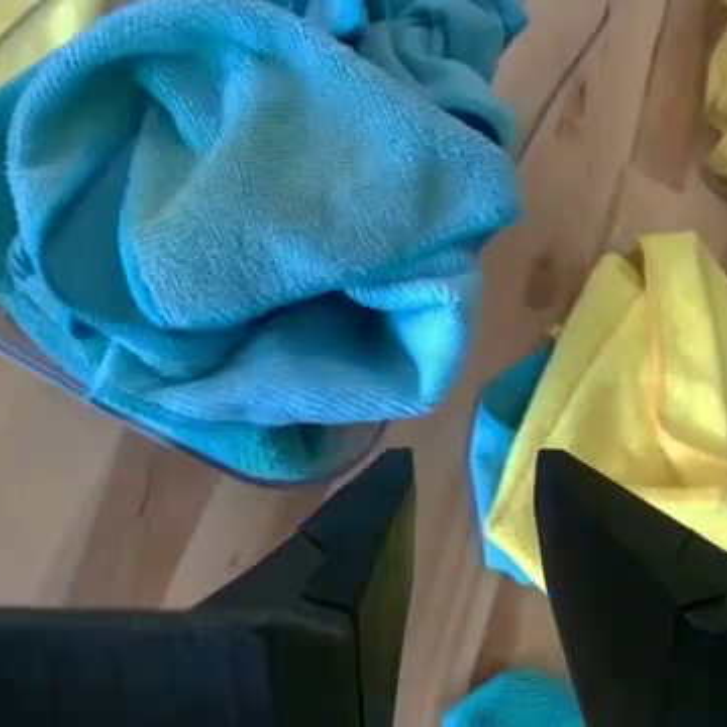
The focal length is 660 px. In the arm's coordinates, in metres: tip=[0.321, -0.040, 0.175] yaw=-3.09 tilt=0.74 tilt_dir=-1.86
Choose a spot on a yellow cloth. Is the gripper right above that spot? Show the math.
Yellow cloth: pixel (681, 400)
Going straight down, the gripper lands at: (323, 553)
Error right in the image ≈ 0.158 m
Error up in the image ≈ 0.069 m
Image right, in the arm's axes = (cos(yaw), sin(yaw)) = (cos(-3.09), sin(-3.09)) = (-0.999, -0.052)
Image up, in the arm's axes = (-sin(yaw), cos(yaw)) = (0.052, -0.999)
Move = error right × image right + error up × image up = 0.158 × (-0.999, -0.052) + 0.069 × (0.052, -0.999) = (-0.154, -0.077) m
Target = tip + move = (0.321, -0.040) + (-0.154, -0.077) = (0.167, -0.117) m
Distance to move = √((-0.154)² + (-0.077)²) = 0.172 m
Lined up (within 0.02 m)? 0.172 ≥ 0.02, so no
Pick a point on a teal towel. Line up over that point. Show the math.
Teal towel: pixel (219, 209)
Going straight down, the gripper lands at: (323, 553)
Error right in the image ≈ -0.050 m
Error up in the image ≈ 0.078 m
Image right, in the arm's axes = (cos(yaw), sin(yaw)) = (cos(-3.09), sin(-3.09)) = (-0.999, -0.052)
Image up, in the arm's axes = (-sin(yaw), cos(yaw)) = (0.052, -0.999)
Move = error right × image right + error up × image up = -0.050 × (-0.999, -0.052) + 0.078 × (0.052, -0.999) = (0.054, -0.075) m
Target = tip + move = (0.321, -0.040) + (0.054, -0.075) = (0.375, -0.115) m
Distance to move = √(0.054² + (-0.075)²) = 0.092 m
Lined up already (within 0.02 m)? 0.092 ≥ 0.02, so no
